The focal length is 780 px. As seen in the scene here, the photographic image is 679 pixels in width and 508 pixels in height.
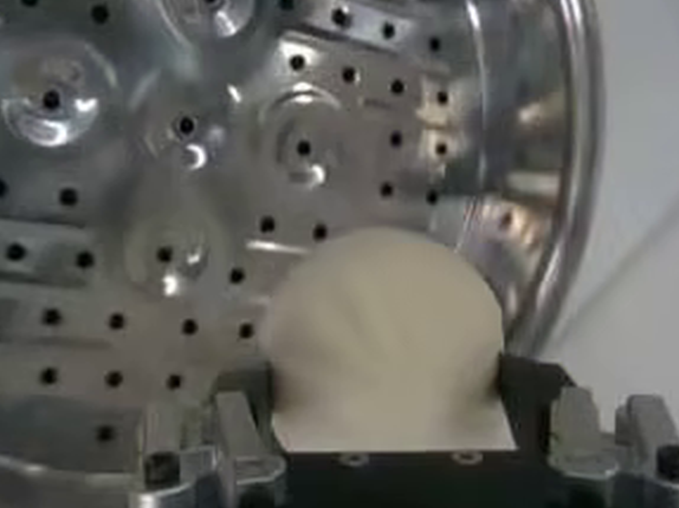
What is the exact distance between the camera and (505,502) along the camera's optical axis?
0.498 feet

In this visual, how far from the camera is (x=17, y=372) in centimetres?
29.9

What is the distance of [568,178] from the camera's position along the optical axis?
321mm

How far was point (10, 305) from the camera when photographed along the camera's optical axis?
0.293m

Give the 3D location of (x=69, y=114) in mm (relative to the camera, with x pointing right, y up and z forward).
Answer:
(-100, 52, 287)

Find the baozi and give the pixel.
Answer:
[379,334]

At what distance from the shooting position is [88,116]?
29.0 cm

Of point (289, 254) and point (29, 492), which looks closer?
point (29, 492)

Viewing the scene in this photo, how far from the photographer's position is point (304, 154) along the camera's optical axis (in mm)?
329

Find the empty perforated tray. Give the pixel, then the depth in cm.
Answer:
(117, 133), 29.5 cm

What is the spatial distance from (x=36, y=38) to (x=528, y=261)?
0.212m

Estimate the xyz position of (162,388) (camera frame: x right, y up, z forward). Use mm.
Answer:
(-72, -54, 324)

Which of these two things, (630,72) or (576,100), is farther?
(630,72)

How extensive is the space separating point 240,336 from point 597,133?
17.0 centimetres

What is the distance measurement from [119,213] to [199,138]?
0.043m

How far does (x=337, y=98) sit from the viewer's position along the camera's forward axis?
1.078 ft

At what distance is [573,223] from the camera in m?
0.323

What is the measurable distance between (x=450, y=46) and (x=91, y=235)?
17.1 centimetres
